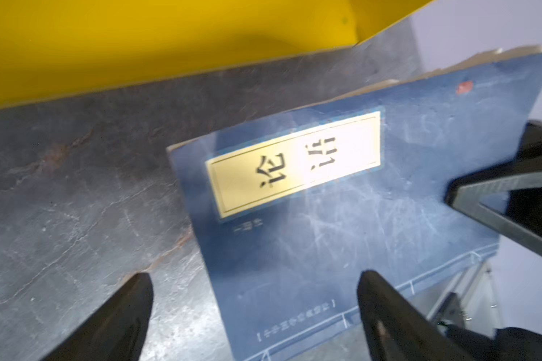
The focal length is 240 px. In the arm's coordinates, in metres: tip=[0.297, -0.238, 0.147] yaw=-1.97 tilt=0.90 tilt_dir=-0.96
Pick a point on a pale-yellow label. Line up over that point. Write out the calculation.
Pale-yellow label: pixel (269, 170)
Spot straight below the gripper: (218, 273)
Error right in the image ≈ 0.011 m
Error up in the image ≈ 0.044 m
Image right, in the arm's axes = (cos(yaw), sin(yaw)) = (cos(-1.97), sin(-1.97)) = (-0.389, -0.921)
Image up, in the arm's axes = (-sin(yaw), cos(yaw)) = (0.921, -0.389)
Move = error right × image right + error up × image up = 0.011 × (-0.389, -0.921) + 0.044 × (0.921, -0.389) = (0.036, -0.027) m
Target = tip + move = (0.297, -0.238) + (0.036, -0.027) = (0.333, -0.265) m
Distance to move = √(0.036² + (-0.027)²) = 0.045 m
Lined up to begin with (within 0.02 m)? 0.045 ≥ 0.02, so no
